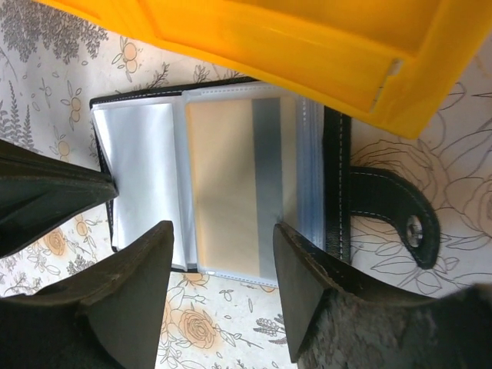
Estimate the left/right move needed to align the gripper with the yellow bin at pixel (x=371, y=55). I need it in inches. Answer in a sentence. I need to move sideways to line up with the yellow bin at pixel (x=371, y=55), and the move is 1.6 in right.
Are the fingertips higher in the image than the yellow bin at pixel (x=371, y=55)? No.
